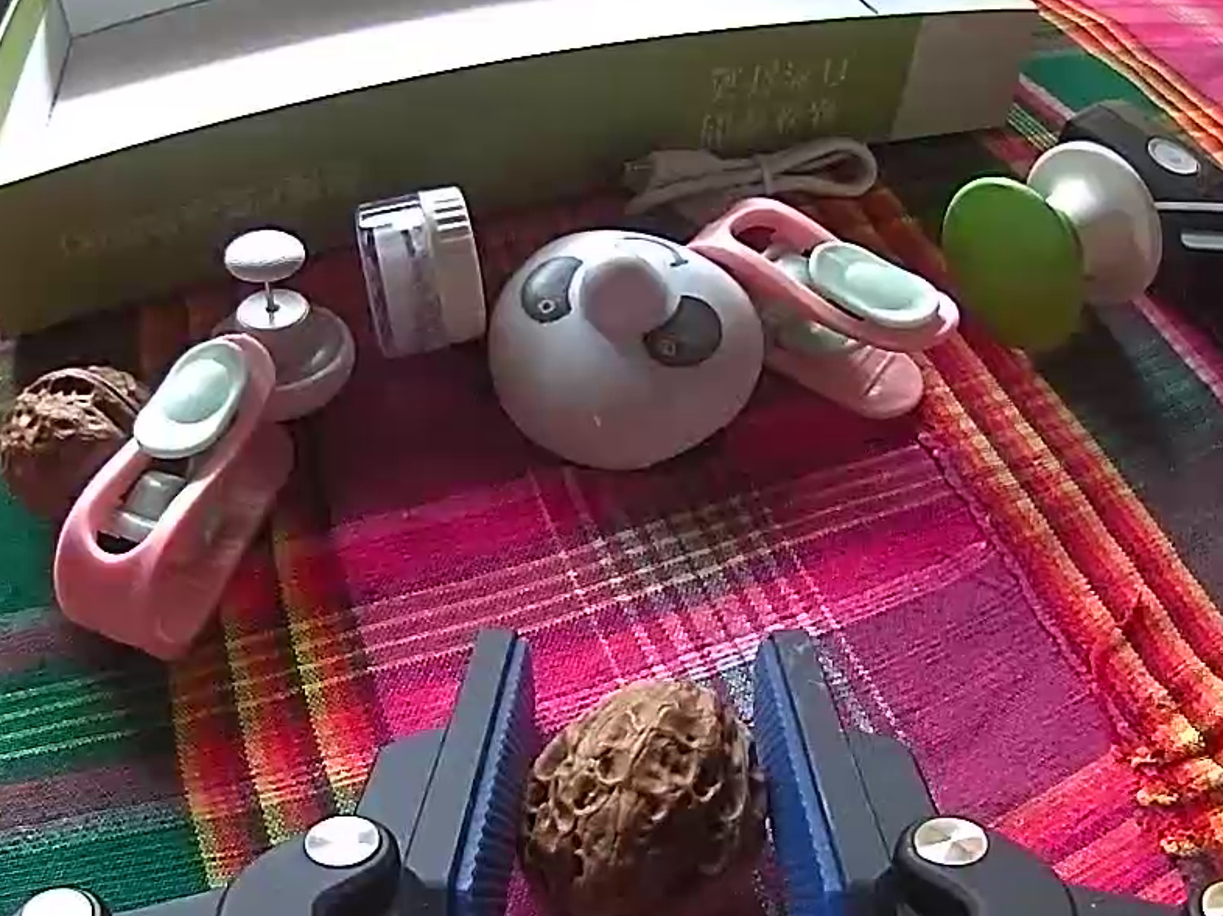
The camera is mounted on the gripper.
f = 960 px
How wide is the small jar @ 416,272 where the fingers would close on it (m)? 0.018 m
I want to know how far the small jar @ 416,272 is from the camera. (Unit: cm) 15.0 cm
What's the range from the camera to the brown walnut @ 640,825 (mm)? 91 mm
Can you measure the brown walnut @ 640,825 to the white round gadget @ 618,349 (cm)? 7.6 cm
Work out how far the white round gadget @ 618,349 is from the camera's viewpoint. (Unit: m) 0.146 m
